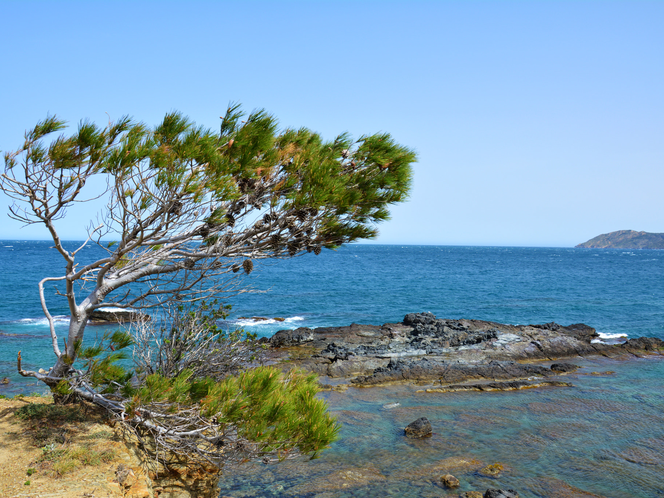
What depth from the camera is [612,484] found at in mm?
9787

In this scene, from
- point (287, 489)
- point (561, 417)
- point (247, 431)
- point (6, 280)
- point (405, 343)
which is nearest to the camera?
point (247, 431)

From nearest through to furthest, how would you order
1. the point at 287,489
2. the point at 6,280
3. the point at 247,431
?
the point at 247,431 < the point at 287,489 < the point at 6,280

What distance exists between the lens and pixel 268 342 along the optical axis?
2178cm

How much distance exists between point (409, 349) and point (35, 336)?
19467 millimetres

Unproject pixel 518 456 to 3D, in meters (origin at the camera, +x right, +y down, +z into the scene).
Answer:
(4.65, 5.18, 11.05)

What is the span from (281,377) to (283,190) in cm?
273

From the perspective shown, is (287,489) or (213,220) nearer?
(213,220)

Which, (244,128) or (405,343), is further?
(405,343)

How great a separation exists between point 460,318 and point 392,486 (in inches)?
864

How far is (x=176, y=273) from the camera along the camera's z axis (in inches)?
274

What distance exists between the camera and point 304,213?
6.38 m

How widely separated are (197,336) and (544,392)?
14.0 metres

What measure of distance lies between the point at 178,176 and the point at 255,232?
1417 millimetres

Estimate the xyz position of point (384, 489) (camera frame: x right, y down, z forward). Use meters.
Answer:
(1.11, 5.10, 9.43)

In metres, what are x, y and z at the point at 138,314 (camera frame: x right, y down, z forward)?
(-3.54, 1.19, 8.19)

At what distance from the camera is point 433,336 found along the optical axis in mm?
22357

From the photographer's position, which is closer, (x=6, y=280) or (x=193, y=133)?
(x=193, y=133)

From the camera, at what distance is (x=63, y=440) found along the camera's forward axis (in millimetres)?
6608

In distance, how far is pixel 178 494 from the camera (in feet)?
22.4

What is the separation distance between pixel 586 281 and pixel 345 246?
60.9m

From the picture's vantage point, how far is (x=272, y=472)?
10161mm

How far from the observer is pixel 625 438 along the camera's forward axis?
40.3 ft
